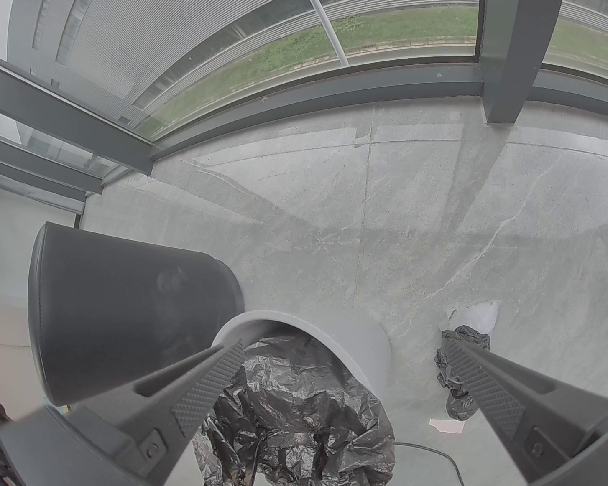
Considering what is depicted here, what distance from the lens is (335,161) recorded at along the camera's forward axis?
0.46 m

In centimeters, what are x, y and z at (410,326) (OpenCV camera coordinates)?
(18.8, 15.4, 34.6)

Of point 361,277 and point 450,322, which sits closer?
point 450,322

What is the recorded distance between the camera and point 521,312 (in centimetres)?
24.3

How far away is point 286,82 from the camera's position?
510mm

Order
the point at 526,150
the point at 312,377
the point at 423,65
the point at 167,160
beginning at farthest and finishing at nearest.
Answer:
1. the point at 167,160
2. the point at 423,65
3. the point at 526,150
4. the point at 312,377

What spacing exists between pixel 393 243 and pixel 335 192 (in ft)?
0.54

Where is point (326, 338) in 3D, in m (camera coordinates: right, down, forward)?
(0.019, 0.086, 0.185)

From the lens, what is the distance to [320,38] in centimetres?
35.2

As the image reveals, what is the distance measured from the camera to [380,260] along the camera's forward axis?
0.39m

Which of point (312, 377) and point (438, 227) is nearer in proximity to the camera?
point (312, 377)

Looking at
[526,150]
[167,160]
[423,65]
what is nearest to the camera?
[526,150]

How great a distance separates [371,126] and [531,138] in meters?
0.34

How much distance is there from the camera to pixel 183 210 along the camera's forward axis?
29.59 inches

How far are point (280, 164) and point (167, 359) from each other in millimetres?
499

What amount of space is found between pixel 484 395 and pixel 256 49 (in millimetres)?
640

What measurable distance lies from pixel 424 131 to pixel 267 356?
0.47 meters

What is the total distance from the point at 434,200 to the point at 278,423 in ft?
1.33

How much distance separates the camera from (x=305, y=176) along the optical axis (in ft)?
1.63

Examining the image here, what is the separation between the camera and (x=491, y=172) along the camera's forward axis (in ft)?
0.95

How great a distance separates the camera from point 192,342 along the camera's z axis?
0.39m

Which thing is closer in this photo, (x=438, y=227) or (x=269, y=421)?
(x=269, y=421)

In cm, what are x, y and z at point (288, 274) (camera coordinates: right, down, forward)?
(-3.6, 7.1, 48.4)
